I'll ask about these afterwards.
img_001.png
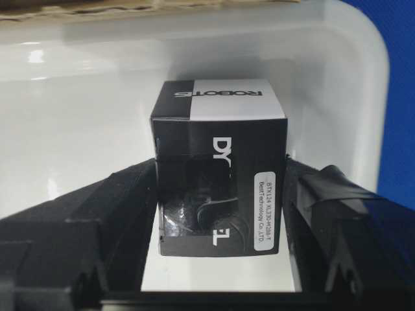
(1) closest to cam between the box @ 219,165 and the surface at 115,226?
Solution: That would be the surface at 115,226.
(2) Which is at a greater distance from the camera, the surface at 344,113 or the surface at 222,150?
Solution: The surface at 344,113 is deeper.
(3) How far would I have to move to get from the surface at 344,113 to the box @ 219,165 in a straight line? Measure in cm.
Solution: Approximately 7.2 cm.
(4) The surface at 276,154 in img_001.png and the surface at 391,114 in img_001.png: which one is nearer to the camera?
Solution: The surface at 276,154 in img_001.png, it seems.
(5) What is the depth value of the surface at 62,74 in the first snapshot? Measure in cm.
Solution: Somewhere near 18.1 cm.
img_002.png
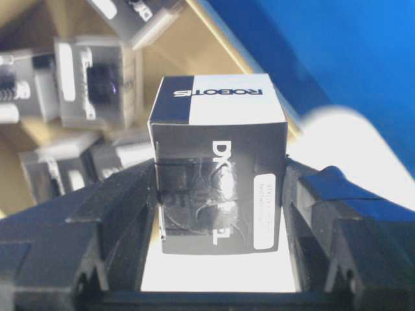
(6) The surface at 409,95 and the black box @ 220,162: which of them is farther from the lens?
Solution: It would be the surface at 409,95.
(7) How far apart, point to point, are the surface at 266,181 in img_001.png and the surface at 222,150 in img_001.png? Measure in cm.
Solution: Just about 1.9 cm.
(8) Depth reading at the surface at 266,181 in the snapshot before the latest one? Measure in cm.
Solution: Estimated at 14.5 cm.
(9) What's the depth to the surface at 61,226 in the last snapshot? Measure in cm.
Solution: That's 8.8 cm.
